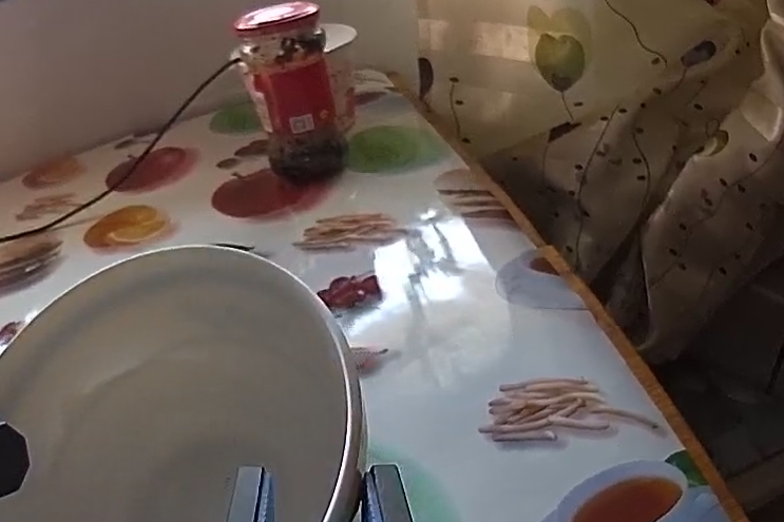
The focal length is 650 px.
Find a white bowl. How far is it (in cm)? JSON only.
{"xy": [177, 368], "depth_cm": 17.0}
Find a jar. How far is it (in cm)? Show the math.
Pixel: (300, 102)
Opposite edges: (255, 105), (337, 79)
Size in the image = √((337 − 255)² + (105 − 79)²) = 86 px
Real size ≈ 6.7 cm
Depth = focal length × real size / size in the image = 650 × 6.7 / 86 = 50.6 cm
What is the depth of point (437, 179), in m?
0.470
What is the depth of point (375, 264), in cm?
40.6
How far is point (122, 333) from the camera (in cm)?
17.3
